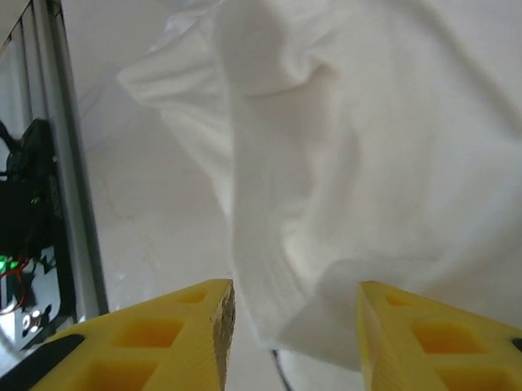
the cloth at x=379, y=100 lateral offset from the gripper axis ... 3.3 centimetres to the right
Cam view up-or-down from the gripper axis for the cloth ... Up
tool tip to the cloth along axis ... 7.4 centimetres
